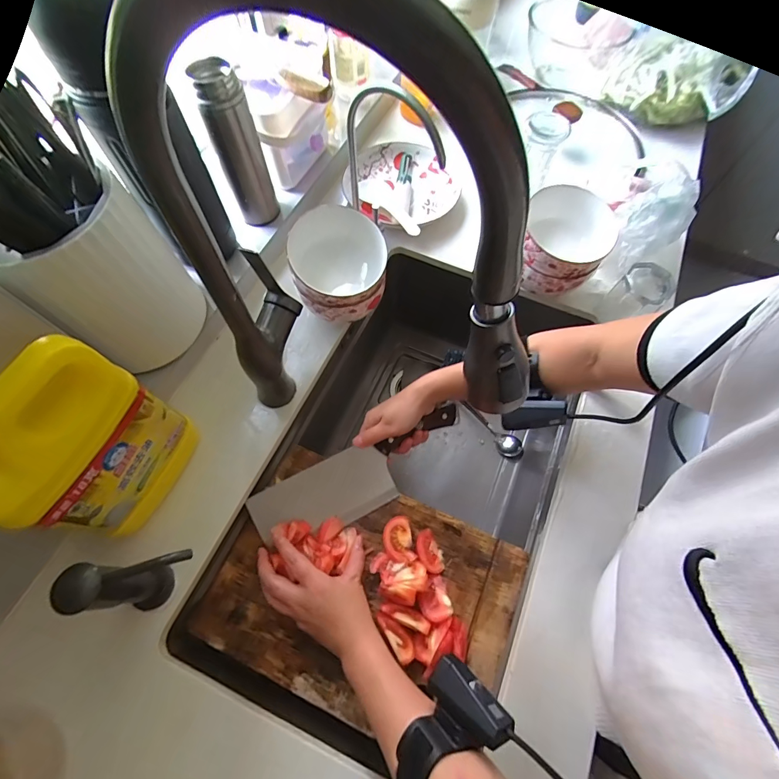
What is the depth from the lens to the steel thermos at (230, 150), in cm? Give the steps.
Opposite edges: (205, 58), (265, 226)
Real span across the line of sight ≈ 23.9 cm
Apparent span = sqrt((265 - 205)^2 + (226 - 58)^2) = 178 px
Focal length ≈ 390 px
Distance = focal length * real span / apparent span = 390 * 23.9 / 178 = 52.4 cm
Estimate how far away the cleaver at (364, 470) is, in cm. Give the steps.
Opposite edges: (252, 522), (455, 421)
Real span across the line of sight ≈ 30.0 cm
Apparent span = sqrt((455 - 252)^2 + (522 - 421)^2) = 227 px
Distance = focal length * real span / apparent span = 390 * 30.0 / 227 = 51.5 cm
